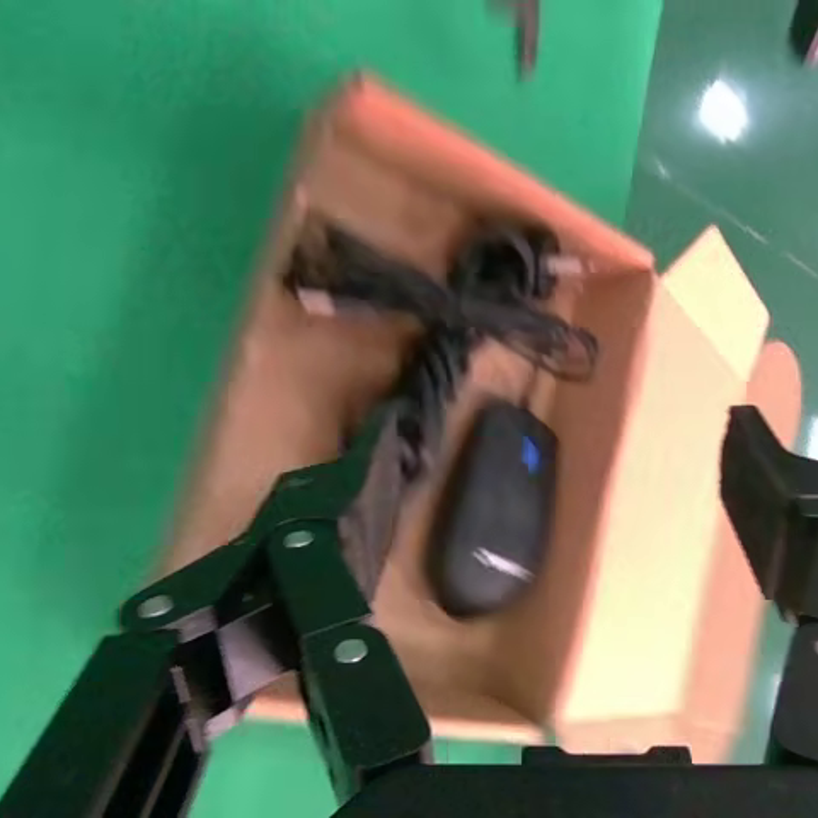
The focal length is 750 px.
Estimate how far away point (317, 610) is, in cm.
9.7
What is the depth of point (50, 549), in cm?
27.1
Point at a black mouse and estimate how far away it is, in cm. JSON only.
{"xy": [491, 508], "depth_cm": 36.4}
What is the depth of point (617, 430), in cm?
37.0
